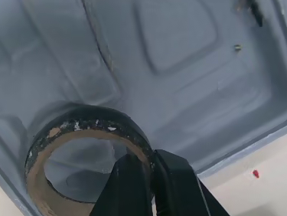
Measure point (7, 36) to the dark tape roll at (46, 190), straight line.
5.4 cm.
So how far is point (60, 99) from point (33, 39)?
2.2 cm.
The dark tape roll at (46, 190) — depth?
9.9 cm.
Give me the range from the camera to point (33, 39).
10.3 cm.
